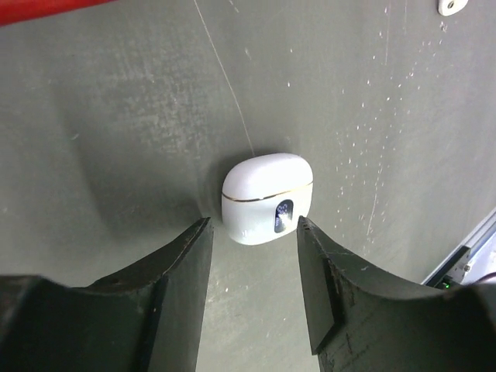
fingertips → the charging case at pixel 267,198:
0.7 inches
